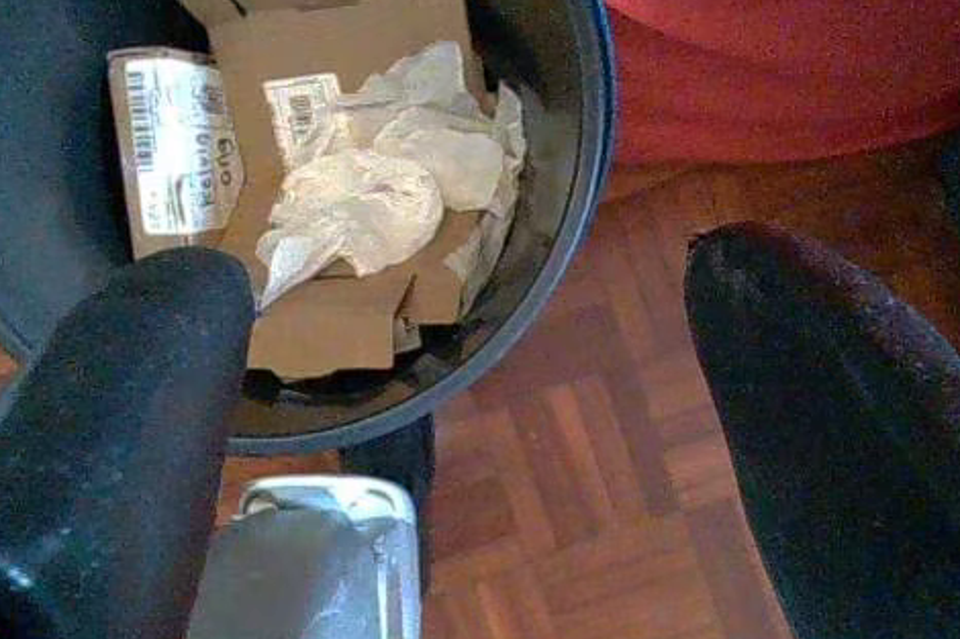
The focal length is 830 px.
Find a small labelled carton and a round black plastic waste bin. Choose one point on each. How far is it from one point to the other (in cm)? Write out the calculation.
Small labelled carton: at (172, 139), depth ≈ 49.1 cm
Round black plastic waste bin: at (1, 90), depth ≈ 40.5 cm
Gap in the image plane ≈ 5.5 cm
Depth gap = 49.1 − 40.5 = 8.6 cm
Total distance = √(gap in the image plane² + depth gap²) = √(5.5² + 8.6²) = 10.2 cm
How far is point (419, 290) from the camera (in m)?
0.48
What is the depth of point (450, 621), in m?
0.64
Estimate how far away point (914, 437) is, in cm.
6.2
